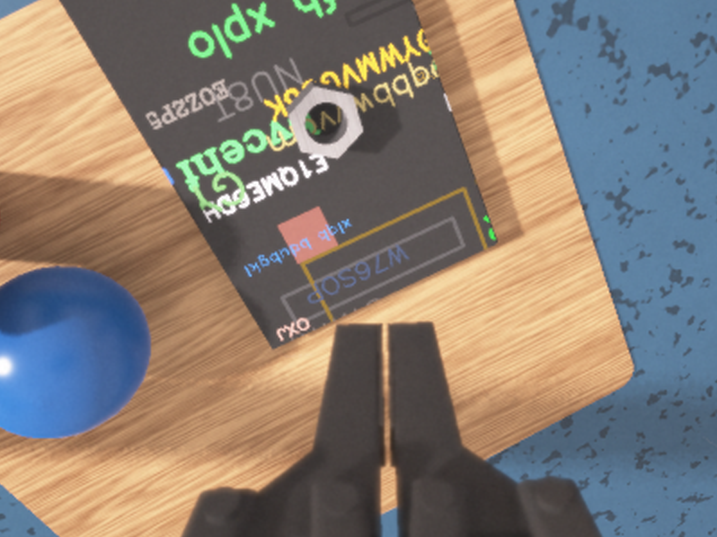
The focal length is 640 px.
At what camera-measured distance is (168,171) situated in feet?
0.84

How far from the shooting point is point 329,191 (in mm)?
270

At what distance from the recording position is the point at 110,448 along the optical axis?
1.069ft

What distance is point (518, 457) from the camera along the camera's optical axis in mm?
383

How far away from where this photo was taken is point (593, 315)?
0.34 meters

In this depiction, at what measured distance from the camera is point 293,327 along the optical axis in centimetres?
29.7

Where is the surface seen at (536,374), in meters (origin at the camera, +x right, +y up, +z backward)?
(0.101, -0.059, -0.355)

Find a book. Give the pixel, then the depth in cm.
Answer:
(234,72), 24.2 cm

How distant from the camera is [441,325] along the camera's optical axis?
12.94 inches

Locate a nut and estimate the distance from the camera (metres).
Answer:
(335, 139), 0.251 metres

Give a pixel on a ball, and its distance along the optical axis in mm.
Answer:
(54, 352), 230 mm

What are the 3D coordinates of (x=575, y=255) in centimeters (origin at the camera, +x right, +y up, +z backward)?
(11.4, 0.7, -32.4)

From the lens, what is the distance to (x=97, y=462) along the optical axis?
0.33 meters
